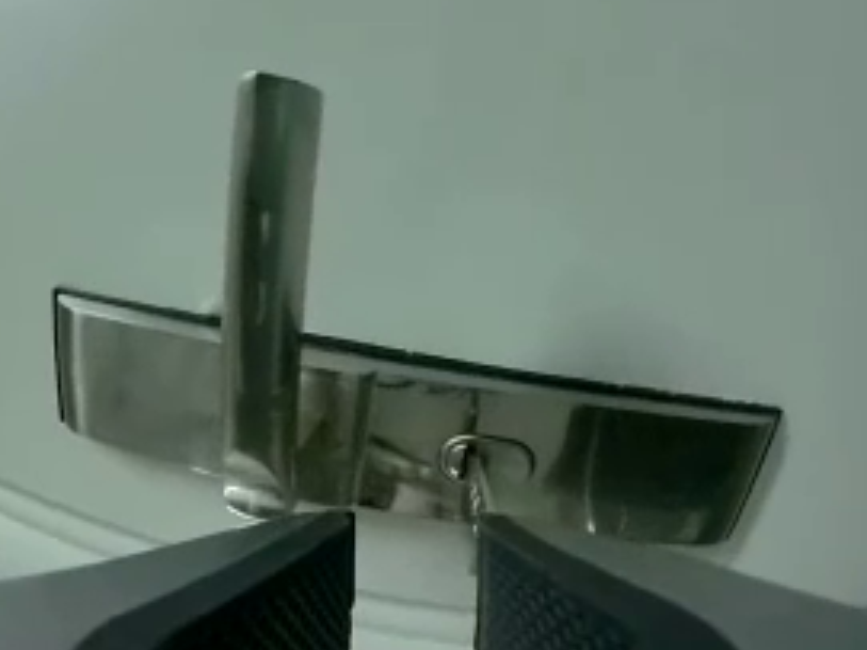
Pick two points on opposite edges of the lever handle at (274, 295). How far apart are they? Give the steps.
Actual size ≈ 2.3 cm
Edge pixels: (225, 292), (305, 297)
Apparent size = √((305 - 225)² + (297 - 292)²) = 80 px
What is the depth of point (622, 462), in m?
0.189
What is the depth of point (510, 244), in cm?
17.9
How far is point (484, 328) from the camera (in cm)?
18.6
